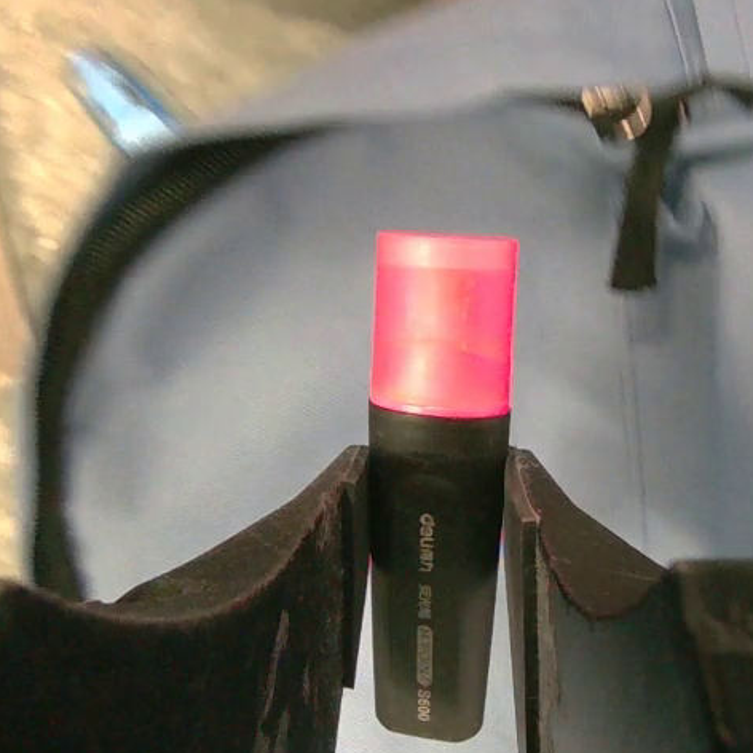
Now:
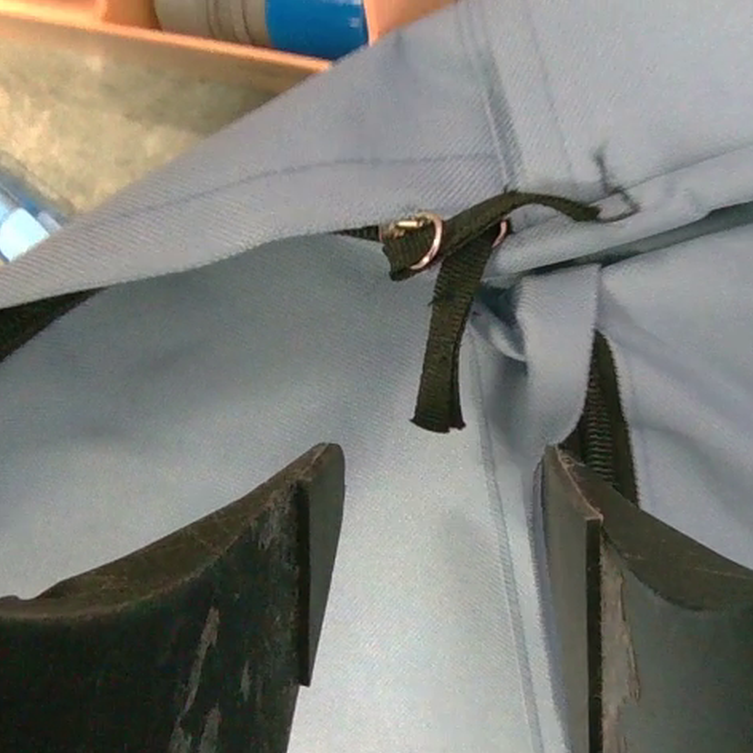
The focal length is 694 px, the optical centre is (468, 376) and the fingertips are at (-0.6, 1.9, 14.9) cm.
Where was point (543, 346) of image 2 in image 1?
[716, 219]
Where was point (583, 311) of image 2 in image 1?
out of view
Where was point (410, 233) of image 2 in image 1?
[619, 104]
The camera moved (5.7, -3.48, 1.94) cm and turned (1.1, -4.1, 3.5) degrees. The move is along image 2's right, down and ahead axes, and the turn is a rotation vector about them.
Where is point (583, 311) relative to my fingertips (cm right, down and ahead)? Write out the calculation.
Match in image 1: out of view, so can't triangulate
Estimated depth ≈ 14.8 cm
Right of the camera = (x - centre x) × depth / focal length = (583 - 468) × 14.8 / 694 = 2.5 cm
Down from the camera = (y - centre y) × depth / focal length = (311 - 376) × 14.8 / 694 = -1.4 cm
Offset = (right, down, depth) - fingertips = (2.5, -1.4, 14.8) - (-0.6, 1.9, 14.9) = (3.1, -3.3, -0.1) cm
Is that point where the fingertips would close? no
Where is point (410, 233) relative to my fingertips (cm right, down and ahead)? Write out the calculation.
Match in image 1: (619, 104)
Lens distortion: small
With the camera's turn undone = (619, 104) rotated by (-1.1, 4.1, -3.5) degrees = (654, 104)
Parallax in x = 654 - 410 = 244 px
Pixels from centre = 654 - 468 = 186 px
Depth = (focal length × move right - pixels from centre × move ahead) / parallax = (694 × 5.7 - 186 × 1.94) / 244 = (3955.8 - 360.84) / 244 = 3594.96 / 244 = 14.7 cm
Right of the camera = (x - centre x) × depth / focal length = (410 - 468) × 14.7 / 694 = -1.2 cm
Down from the camera = (y - centre y) × depth / focal length = (233 - 376) × 14.7 / 694 = -3.0 cm
Offset = (right, down, depth) - fingertips = (-1.2, -3.0, 14.7) - (-0.6, 1.9, 14.9) = (-0.6, -4.9, -0.2) cm
Is that point where the fingertips would close? no
